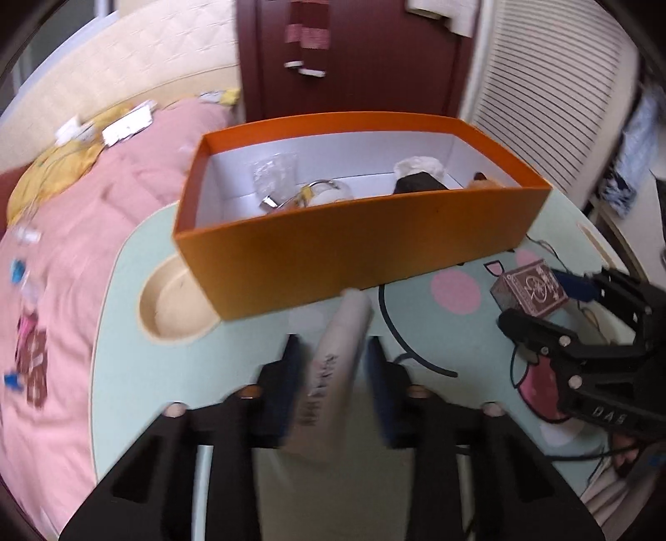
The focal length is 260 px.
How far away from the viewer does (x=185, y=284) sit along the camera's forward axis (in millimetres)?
170

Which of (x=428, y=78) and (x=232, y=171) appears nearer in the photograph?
(x=232, y=171)

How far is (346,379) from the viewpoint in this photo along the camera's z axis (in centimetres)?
10.8

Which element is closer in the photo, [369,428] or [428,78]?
[369,428]

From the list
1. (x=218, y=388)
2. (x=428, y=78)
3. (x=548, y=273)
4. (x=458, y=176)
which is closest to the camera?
(x=218, y=388)

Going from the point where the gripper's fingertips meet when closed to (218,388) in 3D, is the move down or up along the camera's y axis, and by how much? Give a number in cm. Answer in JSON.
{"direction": "down", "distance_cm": 2.1}

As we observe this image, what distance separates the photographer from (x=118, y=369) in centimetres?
11.2

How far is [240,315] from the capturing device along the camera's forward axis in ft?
0.44

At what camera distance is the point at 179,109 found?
492 millimetres

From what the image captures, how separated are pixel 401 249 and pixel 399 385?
73 mm

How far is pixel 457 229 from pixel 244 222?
11.1 centimetres

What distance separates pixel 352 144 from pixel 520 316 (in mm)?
184

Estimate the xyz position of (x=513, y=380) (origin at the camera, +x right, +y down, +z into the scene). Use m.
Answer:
(0.106, 0.059, 0.112)

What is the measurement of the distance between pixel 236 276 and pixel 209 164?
111 mm

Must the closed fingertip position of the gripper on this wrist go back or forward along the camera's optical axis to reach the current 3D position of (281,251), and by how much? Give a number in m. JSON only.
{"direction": "back", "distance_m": 0.025}

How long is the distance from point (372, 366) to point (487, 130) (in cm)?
97.7

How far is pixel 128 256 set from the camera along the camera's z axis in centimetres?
17.2

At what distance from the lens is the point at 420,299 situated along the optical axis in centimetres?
14.8

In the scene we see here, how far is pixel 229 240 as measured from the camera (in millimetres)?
93

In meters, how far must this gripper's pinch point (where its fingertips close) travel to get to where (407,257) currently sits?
0.06

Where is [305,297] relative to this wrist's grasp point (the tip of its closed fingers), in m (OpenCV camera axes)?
(-0.013, -0.024, 0.009)

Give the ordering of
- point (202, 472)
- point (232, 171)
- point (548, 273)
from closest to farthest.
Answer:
point (202, 472) < point (548, 273) < point (232, 171)

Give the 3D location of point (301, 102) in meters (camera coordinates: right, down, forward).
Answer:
(-0.098, -0.583, 0.703)

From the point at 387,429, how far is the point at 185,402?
102 mm

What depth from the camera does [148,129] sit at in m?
0.48

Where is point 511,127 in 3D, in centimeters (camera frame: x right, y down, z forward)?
(58.4, -48.8, 56.1)

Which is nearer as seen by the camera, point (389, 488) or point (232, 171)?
point (389, 488)
